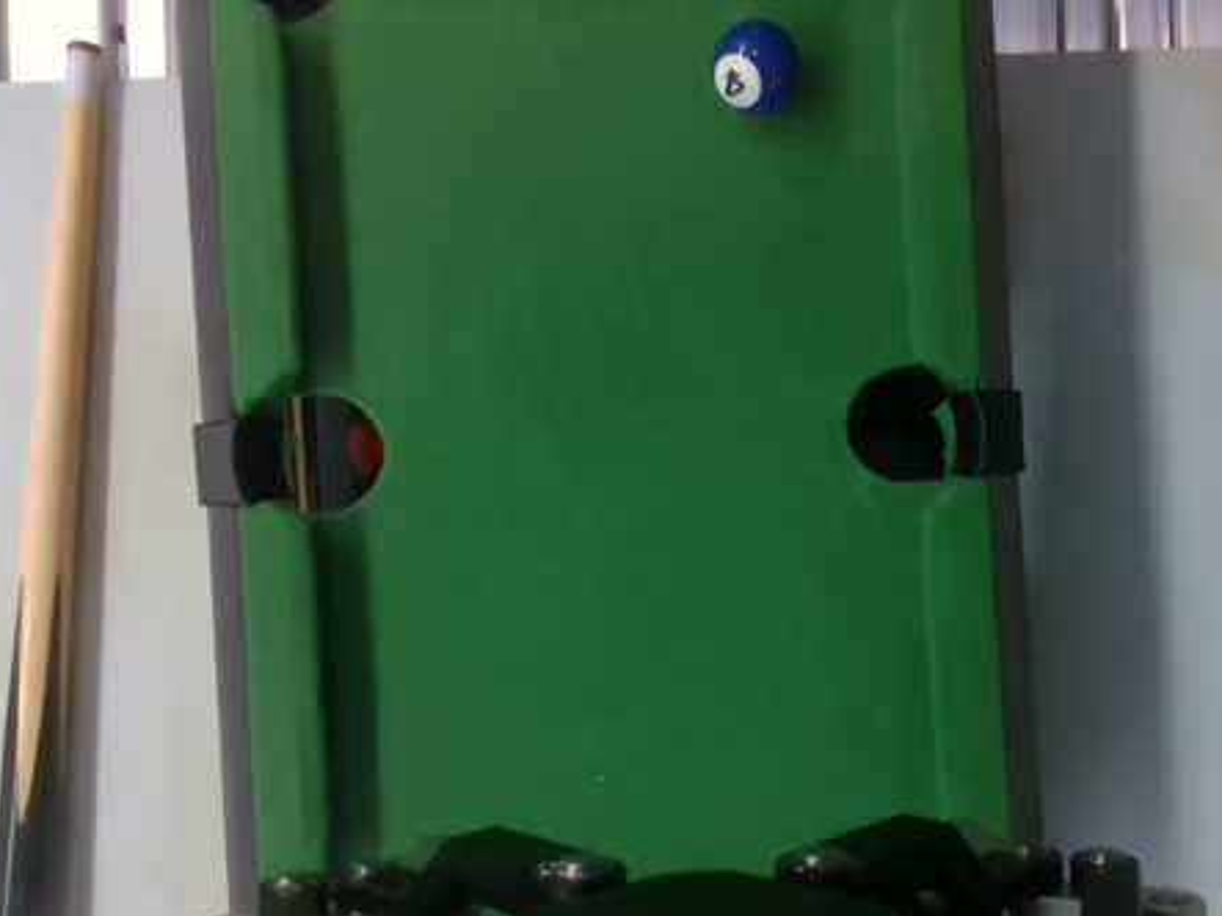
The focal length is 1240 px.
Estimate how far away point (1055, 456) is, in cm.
42.9
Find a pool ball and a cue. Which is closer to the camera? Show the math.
Pool ball: pixel (754, 56), depth ≈ 34.9 cm
Cue: pixel (26, 873), depth ≈ 41.3 cm
Comparison: 34.9 < 41.3
Answer: pool ball
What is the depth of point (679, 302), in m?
0.37
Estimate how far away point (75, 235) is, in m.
0.42
